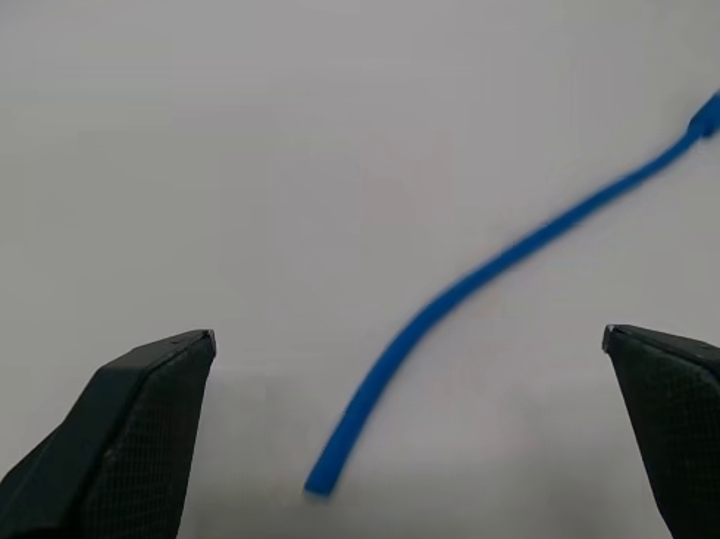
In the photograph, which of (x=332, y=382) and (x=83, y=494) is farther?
(x=332, y=382)

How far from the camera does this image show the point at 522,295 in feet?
0.456

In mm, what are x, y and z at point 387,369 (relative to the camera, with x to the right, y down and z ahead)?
(6, 21, 121)

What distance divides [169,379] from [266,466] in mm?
35

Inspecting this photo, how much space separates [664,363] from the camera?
0.269 ft

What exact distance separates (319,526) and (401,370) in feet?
0.120

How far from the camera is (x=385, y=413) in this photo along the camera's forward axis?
0.381 feet

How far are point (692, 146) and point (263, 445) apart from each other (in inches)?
6.15

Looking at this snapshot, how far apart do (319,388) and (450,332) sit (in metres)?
0.033

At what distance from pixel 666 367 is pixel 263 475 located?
2.71 inches

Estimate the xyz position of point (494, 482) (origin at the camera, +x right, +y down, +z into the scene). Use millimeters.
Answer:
(25, 40, 106)

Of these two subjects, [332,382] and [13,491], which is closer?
[13,491]

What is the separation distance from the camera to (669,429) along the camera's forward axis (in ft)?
0.268

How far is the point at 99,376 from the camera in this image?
0.239 ft

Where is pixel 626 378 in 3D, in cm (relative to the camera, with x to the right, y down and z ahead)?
(4.4, 1.8, 9.5)

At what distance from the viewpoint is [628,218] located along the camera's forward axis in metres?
0.157

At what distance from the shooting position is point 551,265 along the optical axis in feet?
0.479

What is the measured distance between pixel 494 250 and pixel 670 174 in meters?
0.066

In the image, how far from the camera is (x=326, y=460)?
107 mm

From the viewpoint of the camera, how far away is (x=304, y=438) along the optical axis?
0.110 m
